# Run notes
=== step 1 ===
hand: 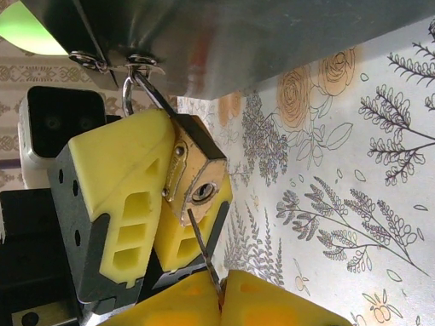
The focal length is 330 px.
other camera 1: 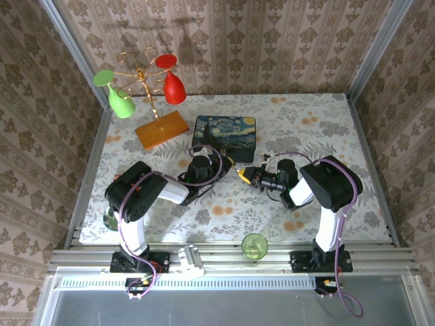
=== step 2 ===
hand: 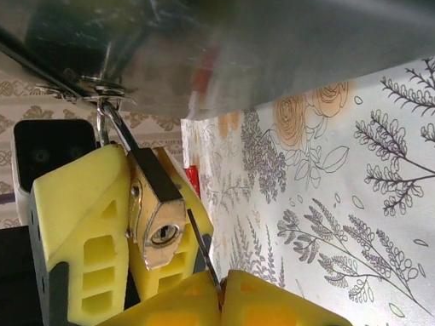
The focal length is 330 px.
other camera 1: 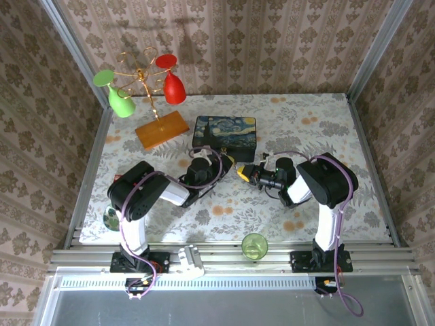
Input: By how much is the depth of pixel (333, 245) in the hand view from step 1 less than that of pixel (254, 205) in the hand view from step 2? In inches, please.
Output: 3.8
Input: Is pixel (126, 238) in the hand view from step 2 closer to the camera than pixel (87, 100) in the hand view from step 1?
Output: yes
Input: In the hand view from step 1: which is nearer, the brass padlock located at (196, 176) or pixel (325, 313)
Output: pixel (325, 313)
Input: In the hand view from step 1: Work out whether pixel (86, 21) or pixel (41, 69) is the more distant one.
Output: pixel (41, 69)
